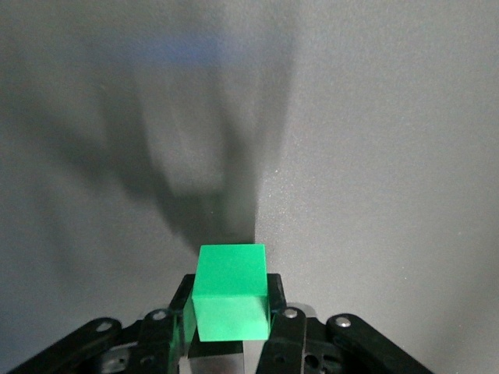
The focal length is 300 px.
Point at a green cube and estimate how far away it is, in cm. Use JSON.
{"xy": [231, 291], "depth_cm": 13.9}
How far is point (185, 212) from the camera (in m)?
0.176
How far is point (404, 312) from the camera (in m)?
0.245
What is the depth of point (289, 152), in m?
0.162
